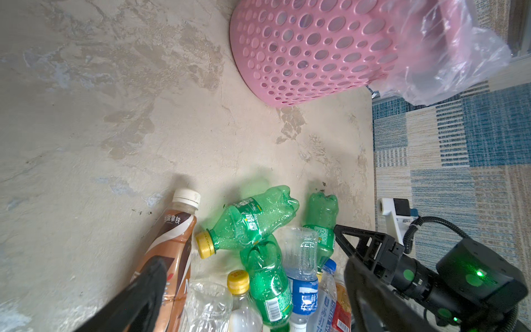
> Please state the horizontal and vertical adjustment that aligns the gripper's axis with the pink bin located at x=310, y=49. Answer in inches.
Right by 2.8 in and up by 4.0 in
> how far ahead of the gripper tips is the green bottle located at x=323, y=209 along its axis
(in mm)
Approx. 238 mm
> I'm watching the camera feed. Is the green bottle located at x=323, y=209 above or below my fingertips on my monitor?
Above
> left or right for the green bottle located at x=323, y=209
Right
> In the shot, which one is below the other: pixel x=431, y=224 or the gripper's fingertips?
The gripper's fingertips
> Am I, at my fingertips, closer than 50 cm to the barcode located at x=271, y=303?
Yes
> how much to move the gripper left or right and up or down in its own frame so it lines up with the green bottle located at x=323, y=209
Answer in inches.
Right by 5.7 in and down by 6.6 in
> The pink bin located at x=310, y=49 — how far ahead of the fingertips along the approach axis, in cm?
Approx. 20.0 cm
